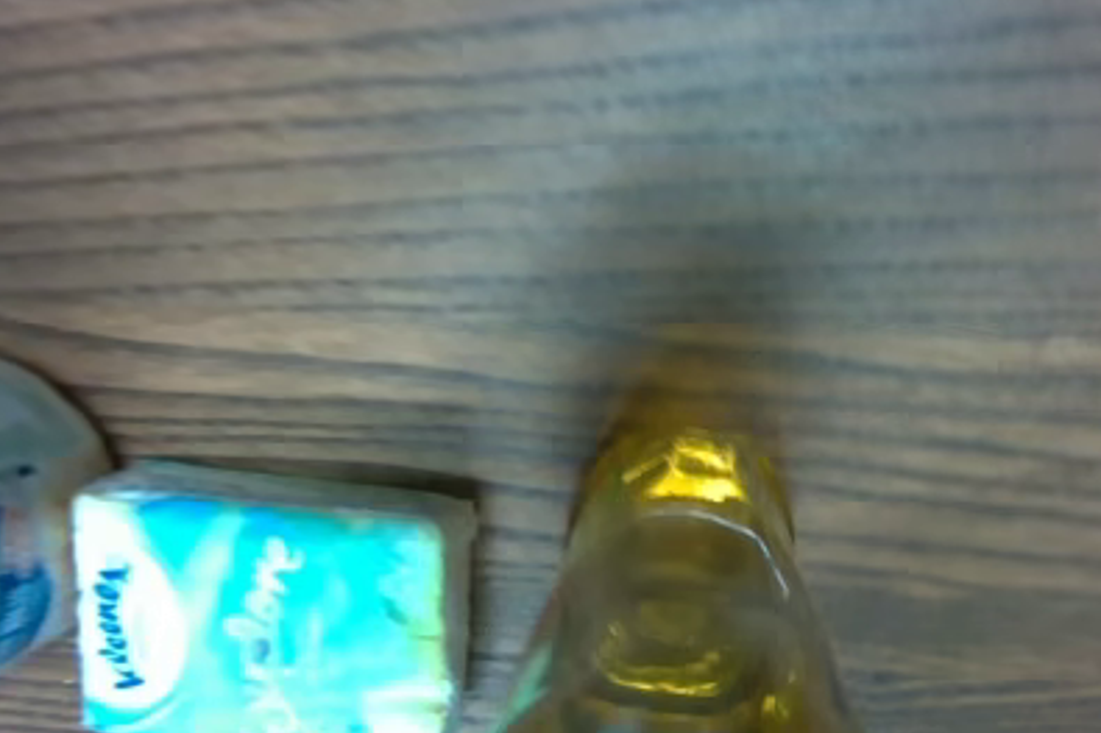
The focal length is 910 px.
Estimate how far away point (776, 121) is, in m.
0.172
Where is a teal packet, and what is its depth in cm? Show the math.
Pixel: (271, 589)
Opposite edges: (79, 594), (464, 631)
Apparent span = sqrt((464 - 79)**2 + (631 - 594)**2) = 387 px
Physical span ~ 7.5 cm
Distance = focal length * physical span / apparent span = 910 * 7.5 / 387 = 17.6 cm
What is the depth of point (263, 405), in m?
0.191
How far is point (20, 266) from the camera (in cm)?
18.7
